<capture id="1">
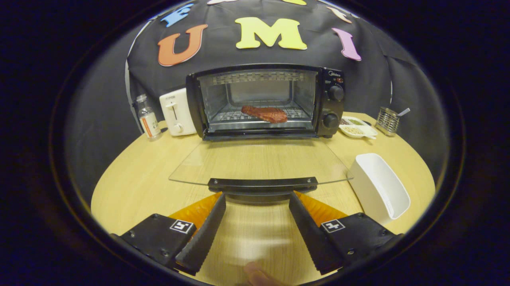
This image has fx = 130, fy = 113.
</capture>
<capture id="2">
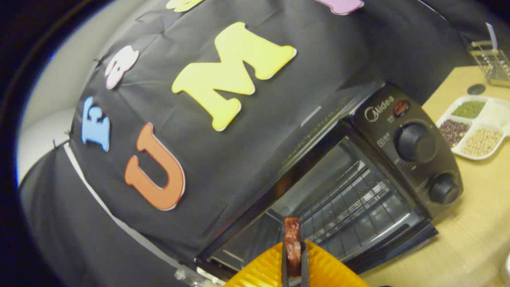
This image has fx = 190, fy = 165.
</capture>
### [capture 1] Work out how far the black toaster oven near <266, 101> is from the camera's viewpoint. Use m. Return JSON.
{"value_m": 0.455}

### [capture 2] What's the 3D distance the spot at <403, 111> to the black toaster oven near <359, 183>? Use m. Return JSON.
{"value_m": 0.218}

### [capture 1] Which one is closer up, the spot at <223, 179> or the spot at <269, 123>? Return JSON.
{"value": "spot at <223, 179>"}

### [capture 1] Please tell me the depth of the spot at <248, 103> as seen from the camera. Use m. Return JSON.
{"value_m": 0.452}

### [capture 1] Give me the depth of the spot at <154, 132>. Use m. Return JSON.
{"value_m": 0.347}

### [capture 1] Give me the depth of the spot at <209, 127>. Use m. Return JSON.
{"value_m": 0.295}

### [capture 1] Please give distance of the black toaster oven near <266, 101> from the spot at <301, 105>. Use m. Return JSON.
{"value_m": 0.154}

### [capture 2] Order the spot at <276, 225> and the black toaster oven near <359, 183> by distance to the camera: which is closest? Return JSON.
{"value": "black toaster oven near <359, 183>"}

